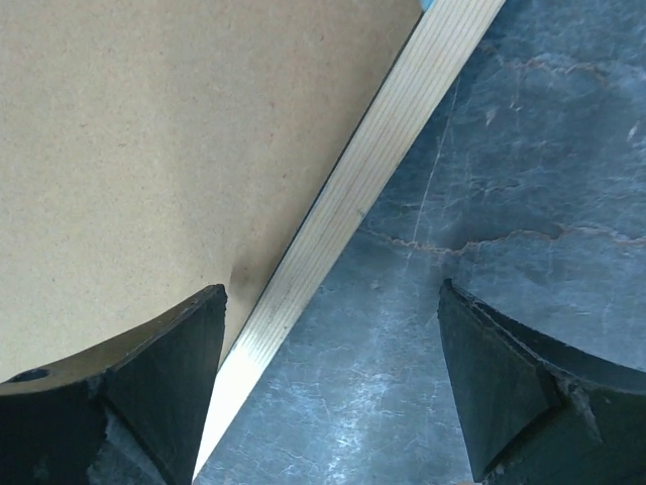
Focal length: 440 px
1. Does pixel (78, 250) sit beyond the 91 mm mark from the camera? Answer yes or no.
yes
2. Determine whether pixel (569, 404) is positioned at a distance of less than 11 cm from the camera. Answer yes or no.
yes
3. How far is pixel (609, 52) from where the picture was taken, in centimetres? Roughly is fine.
11 cm
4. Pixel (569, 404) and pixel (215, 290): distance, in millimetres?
102 mm
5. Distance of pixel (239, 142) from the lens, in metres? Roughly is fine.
0.14 m
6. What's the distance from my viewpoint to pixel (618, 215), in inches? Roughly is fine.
5 in
